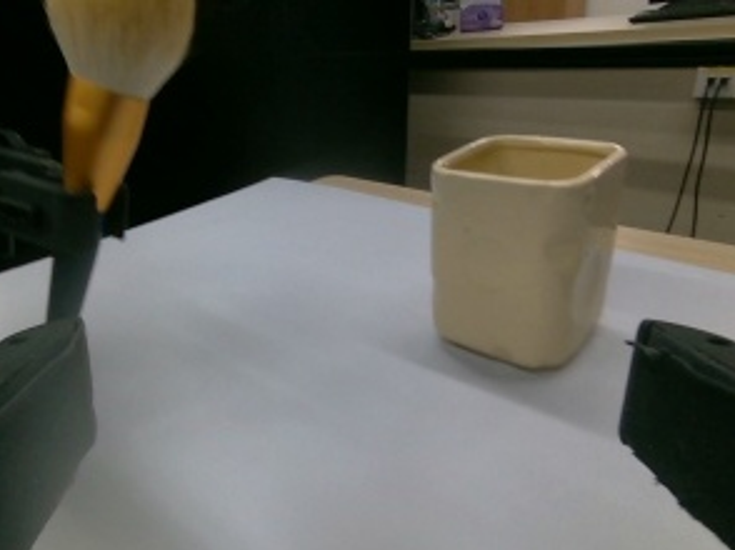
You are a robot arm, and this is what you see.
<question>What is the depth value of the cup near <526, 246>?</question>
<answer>I'd say 26.1 cm.</answer>
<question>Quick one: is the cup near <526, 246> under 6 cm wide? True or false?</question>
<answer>false</answer>
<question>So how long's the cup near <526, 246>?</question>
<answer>My estimate is 13.4 cm.</answer>
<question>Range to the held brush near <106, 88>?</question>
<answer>Maybe 18.4 cm.</answer>
